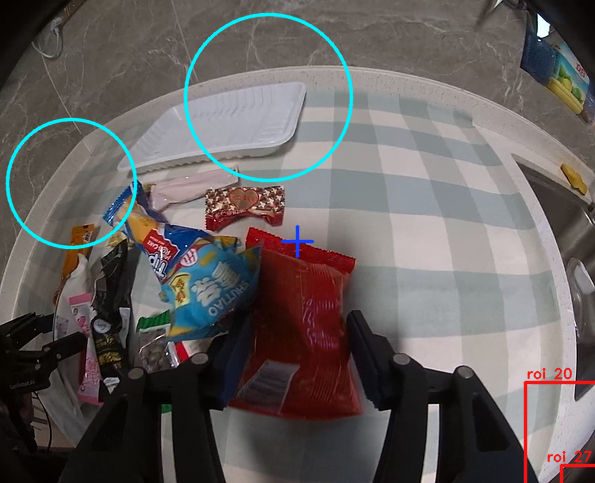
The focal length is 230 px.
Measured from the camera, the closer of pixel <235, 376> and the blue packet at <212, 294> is pixel <235, 376>.
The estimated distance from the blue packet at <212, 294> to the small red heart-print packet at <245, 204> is 9.6cm.
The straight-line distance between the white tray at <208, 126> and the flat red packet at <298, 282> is 32.1cm.
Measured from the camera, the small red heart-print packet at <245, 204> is 18.3cm away.
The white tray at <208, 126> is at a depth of 30.1cm.
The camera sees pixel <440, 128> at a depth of 25.5cm.
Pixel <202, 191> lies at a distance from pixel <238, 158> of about 6.8cm.
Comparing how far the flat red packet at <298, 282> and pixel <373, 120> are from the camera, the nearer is the flat red packet at <298, 282>.
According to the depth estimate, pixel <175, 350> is 13.3cm from the camera.
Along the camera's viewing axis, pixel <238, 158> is 24.3cm out.
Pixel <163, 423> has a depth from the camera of 11.5cm.
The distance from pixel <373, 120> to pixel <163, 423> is 40.7cm.
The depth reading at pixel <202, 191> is 20.3cm.
